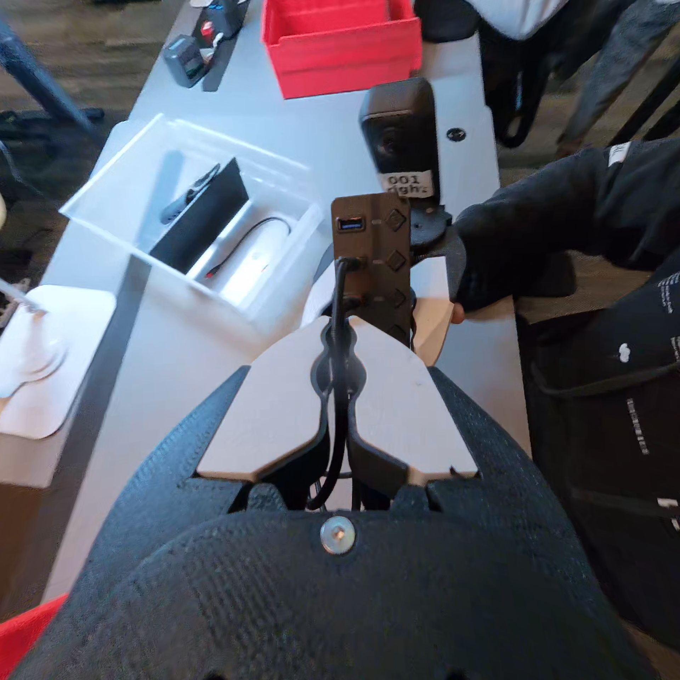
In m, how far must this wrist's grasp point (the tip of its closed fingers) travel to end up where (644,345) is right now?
0.314

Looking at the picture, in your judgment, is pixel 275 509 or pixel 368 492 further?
pixel 368 492

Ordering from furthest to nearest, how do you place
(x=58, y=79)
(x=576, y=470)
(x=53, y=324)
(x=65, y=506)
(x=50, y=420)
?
(x=58, y=79) > (x=53, y=324) > (x=50, y=420) > (x=65, y=506) > (x=576, y=470)

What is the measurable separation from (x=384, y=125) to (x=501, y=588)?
0.693 feet

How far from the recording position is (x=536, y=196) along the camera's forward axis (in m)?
0.331

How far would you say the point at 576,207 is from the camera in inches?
13.04

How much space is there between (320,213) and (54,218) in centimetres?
189.7

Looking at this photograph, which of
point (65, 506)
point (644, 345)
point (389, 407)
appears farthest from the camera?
point (65, 506)

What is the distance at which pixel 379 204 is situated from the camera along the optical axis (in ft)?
0.502

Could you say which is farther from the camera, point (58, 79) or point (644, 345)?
point (58, 79)

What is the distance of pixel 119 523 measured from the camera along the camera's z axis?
5.5 centimetres

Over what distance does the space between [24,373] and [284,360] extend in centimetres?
55.2

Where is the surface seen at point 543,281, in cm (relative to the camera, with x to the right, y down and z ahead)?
(32.7, -9.4, 46.0)

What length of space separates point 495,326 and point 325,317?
346mm

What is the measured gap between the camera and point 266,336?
16.44 inches

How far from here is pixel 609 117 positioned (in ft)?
4.616

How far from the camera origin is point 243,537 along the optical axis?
0.049m

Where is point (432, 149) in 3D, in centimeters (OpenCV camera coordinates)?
(6.1, -12.4, 18.6)

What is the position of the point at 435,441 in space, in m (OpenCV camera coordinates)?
(0.024, 0.025, 0.071)

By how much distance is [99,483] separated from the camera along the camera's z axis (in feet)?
1.210

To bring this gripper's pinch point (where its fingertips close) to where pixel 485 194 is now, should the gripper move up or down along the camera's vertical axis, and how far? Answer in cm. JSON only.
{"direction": "up", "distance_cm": 22.6}

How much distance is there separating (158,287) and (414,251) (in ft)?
1.404

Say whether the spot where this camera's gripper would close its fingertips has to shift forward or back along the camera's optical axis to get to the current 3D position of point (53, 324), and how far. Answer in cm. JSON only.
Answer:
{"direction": "forward", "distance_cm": 30.4}

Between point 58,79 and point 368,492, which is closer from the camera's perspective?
point 368,492

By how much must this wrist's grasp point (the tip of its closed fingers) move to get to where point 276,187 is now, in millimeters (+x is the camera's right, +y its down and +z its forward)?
(-98, -226, 296)

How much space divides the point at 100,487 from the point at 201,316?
255 millimetres

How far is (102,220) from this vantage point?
44.3 cm
